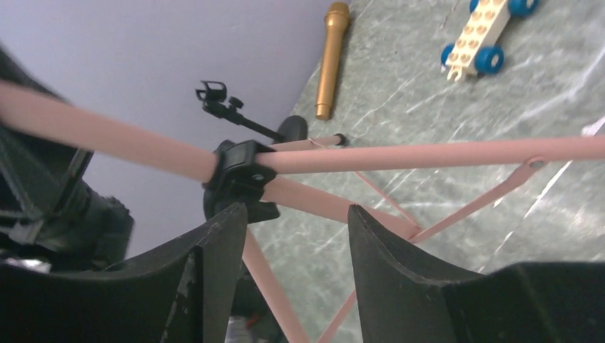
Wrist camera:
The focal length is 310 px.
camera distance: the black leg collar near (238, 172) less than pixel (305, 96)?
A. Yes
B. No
A
